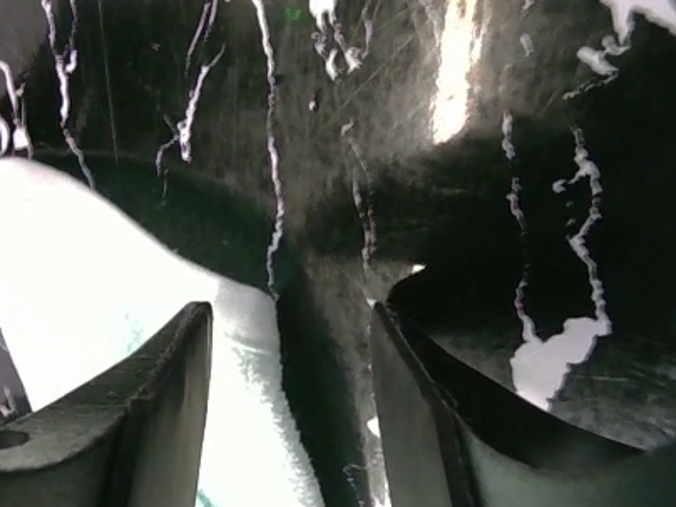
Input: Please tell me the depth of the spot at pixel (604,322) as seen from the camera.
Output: The depth is 12.4 cm.
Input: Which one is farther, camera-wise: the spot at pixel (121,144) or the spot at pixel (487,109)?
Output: The spot at pixel (121,144), it's more distant.
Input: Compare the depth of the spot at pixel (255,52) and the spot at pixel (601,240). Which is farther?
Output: The spot at pixel (255,52), by depth.
